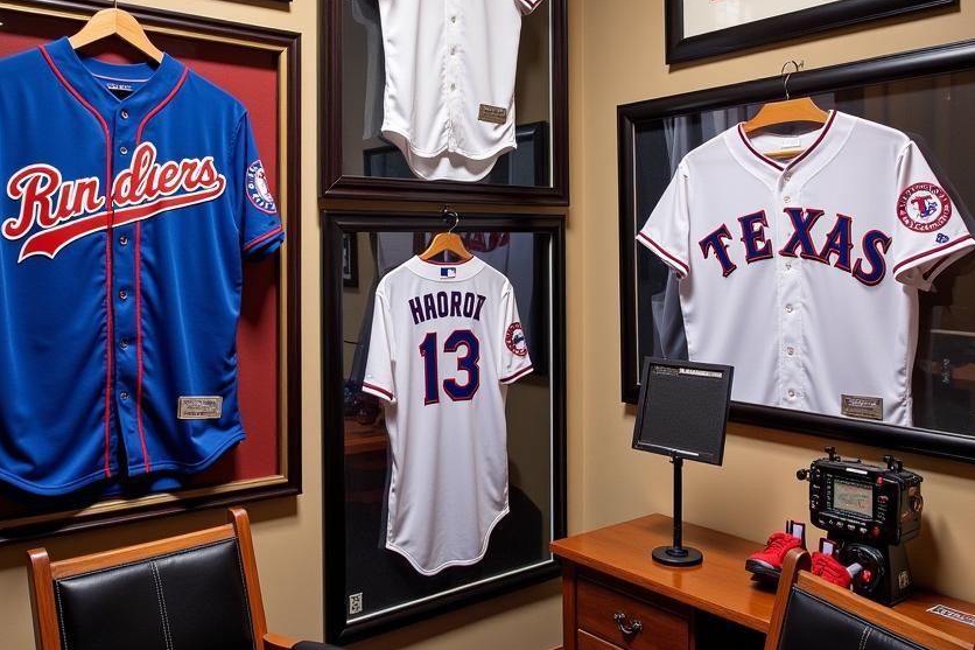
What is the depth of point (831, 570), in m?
2.055
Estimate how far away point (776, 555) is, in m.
2.223
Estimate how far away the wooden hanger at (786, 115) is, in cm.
247.1
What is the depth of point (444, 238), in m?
2.828
